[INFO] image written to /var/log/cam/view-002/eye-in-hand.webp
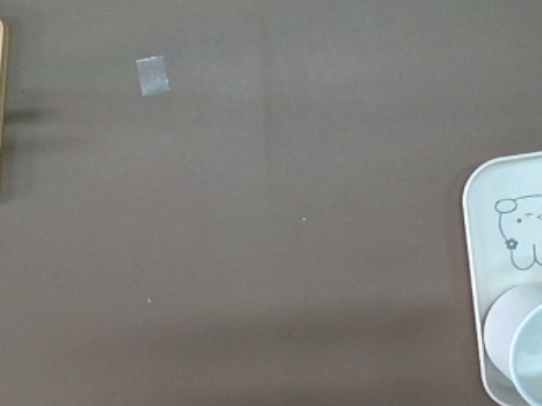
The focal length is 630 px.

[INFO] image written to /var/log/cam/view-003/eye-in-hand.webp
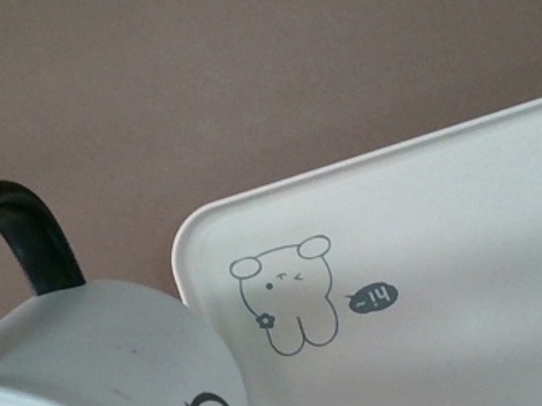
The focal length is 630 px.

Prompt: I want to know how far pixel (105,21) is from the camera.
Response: 0.363 metres.

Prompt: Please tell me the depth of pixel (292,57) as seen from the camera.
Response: 0.354 metres.

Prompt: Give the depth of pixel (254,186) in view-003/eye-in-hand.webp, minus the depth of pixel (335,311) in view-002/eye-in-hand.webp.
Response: -0.184 metres.

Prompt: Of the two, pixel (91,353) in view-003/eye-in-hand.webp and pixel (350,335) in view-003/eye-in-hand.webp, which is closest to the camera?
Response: Pixel (91,353) in view-003/eye-in-hand.webp.

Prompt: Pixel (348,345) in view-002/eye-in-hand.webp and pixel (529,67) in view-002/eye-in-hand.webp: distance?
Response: 0.277 metres.

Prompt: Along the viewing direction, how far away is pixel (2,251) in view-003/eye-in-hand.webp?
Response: 0.373 metres.

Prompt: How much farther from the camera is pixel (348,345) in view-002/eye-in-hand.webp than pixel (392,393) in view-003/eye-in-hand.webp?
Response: 0.189 metres.

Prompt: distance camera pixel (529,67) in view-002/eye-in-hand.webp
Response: 0.536 metres.

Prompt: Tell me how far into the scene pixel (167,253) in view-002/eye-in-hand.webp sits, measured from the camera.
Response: 0.544 metres.

